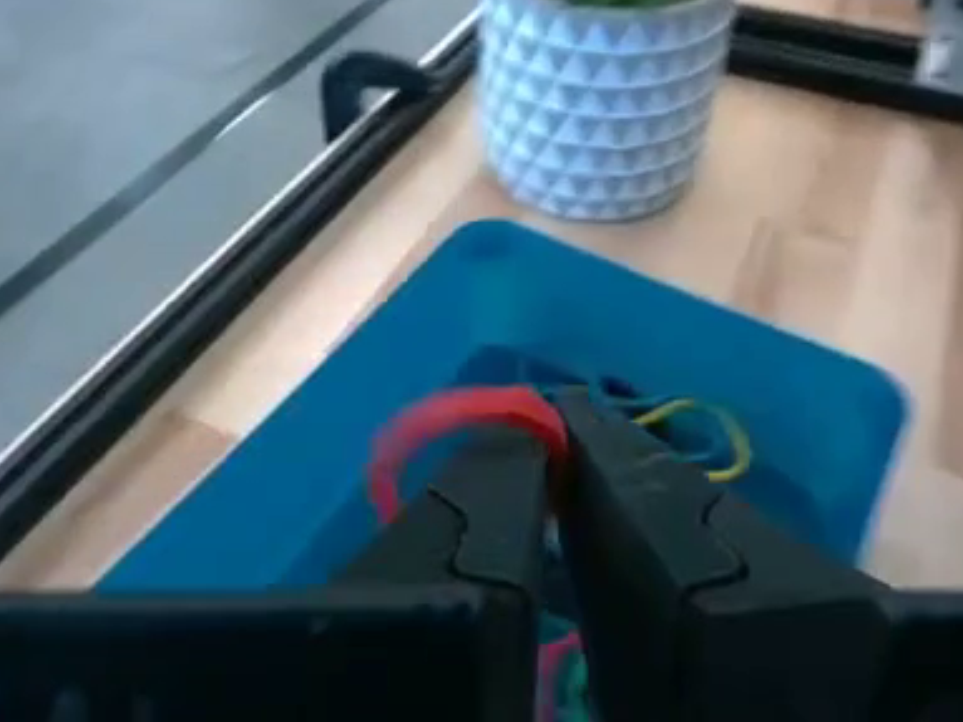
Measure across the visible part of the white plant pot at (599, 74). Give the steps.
Real size ≈ 12.1 cm
Opposite edges: (479, 93), (710, 100)
Size in pixels = √((710 − 479)² + (100 − 93)²) = 231 px
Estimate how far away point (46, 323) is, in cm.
161.7
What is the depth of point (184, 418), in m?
0.361
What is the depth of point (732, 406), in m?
0.332
